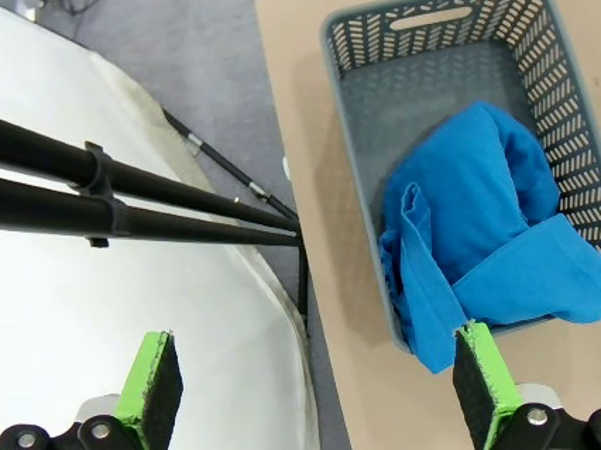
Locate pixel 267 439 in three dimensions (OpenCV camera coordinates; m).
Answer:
(-0.077, 0.458, 1.031)

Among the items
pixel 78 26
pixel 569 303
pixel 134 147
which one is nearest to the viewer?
pixel 569 303

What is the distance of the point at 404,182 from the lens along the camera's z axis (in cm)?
48.6

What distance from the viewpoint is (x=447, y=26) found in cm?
47.8

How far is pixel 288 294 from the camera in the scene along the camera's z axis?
58.14 inches

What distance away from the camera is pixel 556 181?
49.3 cm

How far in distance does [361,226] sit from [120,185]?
0.27m

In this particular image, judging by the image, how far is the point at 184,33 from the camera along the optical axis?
1.53m

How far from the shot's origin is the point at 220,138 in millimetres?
1492

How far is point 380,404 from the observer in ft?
1.74

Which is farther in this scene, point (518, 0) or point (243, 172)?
point (243, 172)

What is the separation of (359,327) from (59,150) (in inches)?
14.15

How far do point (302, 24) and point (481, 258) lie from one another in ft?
1.10

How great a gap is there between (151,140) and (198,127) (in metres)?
0.15

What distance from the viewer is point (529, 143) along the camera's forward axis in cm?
45.3

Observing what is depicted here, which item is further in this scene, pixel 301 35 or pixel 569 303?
pixel 301 35

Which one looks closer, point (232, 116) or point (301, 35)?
point (301, 35)

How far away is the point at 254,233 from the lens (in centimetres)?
74.3

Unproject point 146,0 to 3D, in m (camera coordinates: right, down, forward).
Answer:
(-0.532, -0.741, 1.553)

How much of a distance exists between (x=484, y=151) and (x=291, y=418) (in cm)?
101.8

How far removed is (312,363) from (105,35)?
49.43 inches

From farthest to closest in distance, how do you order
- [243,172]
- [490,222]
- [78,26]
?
[78,26] > [243,172] > [490,222]

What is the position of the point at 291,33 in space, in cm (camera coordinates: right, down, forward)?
(-1.3, -22.0, 56.1)
